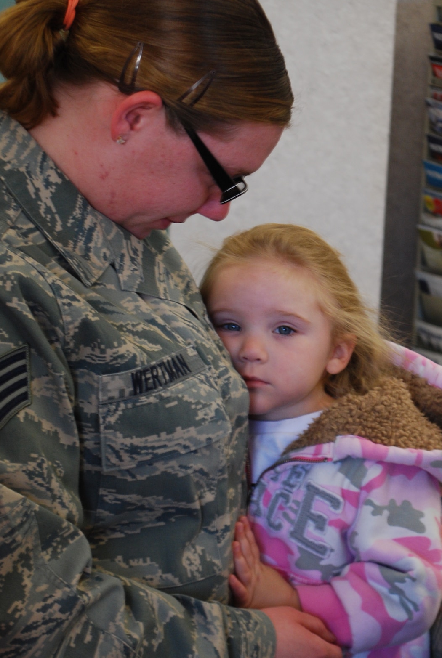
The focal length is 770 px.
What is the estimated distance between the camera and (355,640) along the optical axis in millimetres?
1308

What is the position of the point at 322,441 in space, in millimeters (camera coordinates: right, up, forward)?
(186, -207, 1426)

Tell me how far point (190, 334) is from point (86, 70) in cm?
41

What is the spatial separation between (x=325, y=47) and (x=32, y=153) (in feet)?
6.69

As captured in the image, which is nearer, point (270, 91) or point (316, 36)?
point (270, 91)

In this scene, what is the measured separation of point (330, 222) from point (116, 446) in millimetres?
2103

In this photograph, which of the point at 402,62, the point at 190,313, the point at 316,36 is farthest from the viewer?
the point at 402,62

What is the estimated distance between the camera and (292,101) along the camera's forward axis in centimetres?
122

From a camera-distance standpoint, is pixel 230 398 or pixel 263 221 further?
pixel 263 221

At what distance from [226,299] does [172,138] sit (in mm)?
423

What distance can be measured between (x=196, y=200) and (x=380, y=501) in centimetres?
61

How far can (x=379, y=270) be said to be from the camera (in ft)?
9.85

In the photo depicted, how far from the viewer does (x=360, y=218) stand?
296 centimetres

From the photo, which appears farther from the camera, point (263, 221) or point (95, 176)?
point (263, 221)

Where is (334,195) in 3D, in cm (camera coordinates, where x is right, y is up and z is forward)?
(43, 51, 295)

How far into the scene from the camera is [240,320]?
1.46 m

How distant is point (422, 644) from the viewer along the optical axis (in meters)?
1.42

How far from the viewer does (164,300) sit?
1.21m

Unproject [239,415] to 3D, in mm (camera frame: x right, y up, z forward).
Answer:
(30, -139, 1250)

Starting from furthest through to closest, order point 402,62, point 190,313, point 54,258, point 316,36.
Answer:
point 402,62, point 316,36, point 190,313, point 54,258

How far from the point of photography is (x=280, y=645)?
122 cm

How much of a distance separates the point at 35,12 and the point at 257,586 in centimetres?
97

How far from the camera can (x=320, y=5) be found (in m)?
2.81
